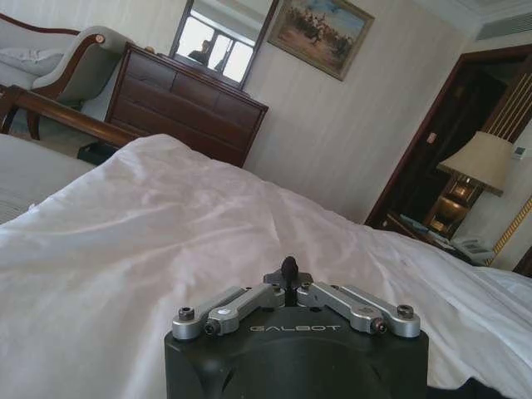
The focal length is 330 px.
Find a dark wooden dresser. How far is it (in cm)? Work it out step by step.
Position in the image: (161, 96)
Edge pixels: (116, 83), (256, 133)
Size in pixels = √((256 - 116)² + (133 - 83)²) = 149 px
Actual size ≈ 113.4 cm
Depth = focal length · actual size / size in pixels = 330 · 113.4 / 149 = 251.2 cm
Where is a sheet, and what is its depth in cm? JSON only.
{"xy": [167, 226], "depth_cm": 62.3}
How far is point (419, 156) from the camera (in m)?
3.321
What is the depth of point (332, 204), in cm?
355.4
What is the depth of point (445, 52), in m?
3.148
